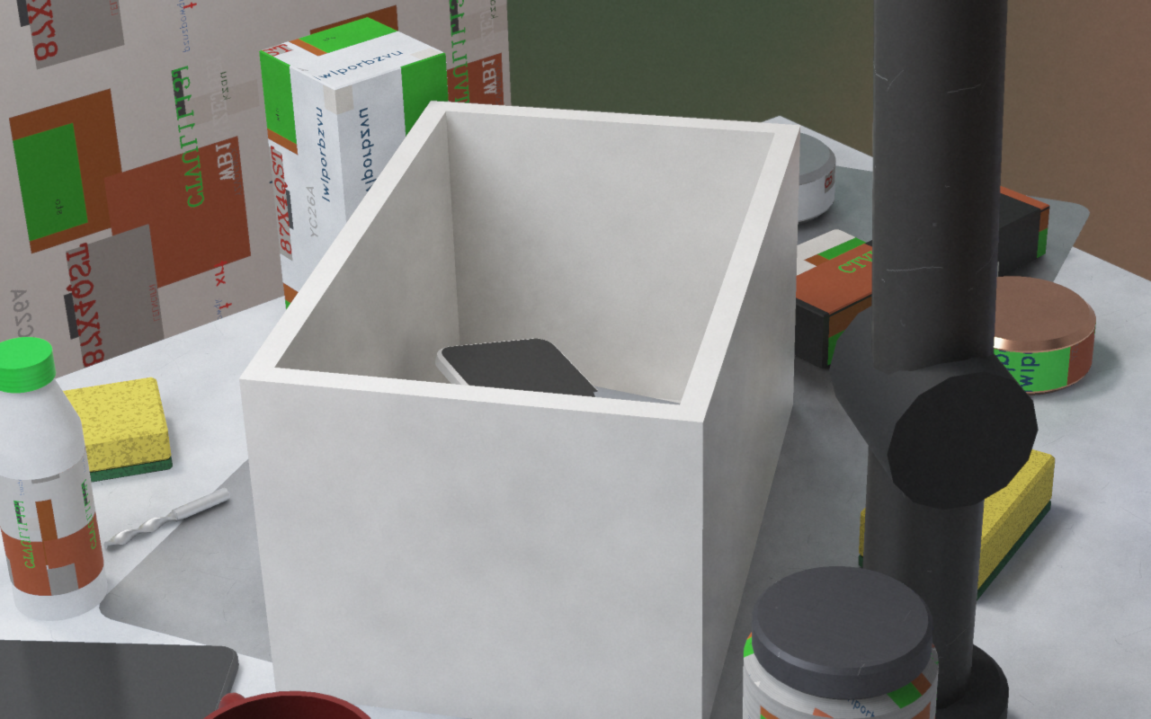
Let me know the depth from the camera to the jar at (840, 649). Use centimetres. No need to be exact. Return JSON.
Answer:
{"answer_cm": 84}
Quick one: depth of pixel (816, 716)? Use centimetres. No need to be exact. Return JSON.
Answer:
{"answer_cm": 84}
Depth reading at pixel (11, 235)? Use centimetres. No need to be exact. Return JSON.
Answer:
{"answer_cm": 164}
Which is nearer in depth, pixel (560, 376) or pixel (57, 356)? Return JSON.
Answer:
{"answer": "pixel (560, 376)"}
